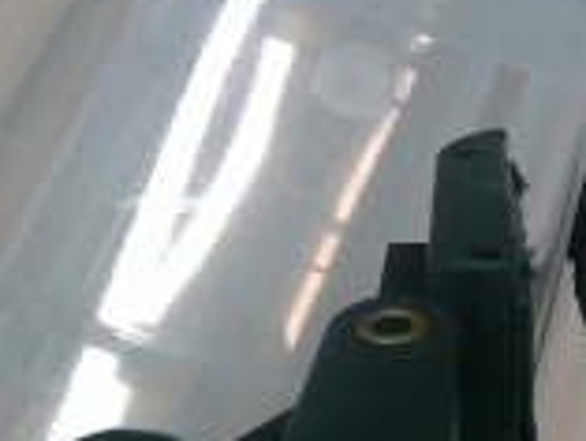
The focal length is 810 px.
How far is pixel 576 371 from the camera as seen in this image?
26.4 centimetres

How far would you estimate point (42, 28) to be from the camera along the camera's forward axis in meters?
0.336

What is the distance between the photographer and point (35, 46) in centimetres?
33.4

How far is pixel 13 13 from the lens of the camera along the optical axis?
34.1 cm

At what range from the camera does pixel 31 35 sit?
13.23 inches
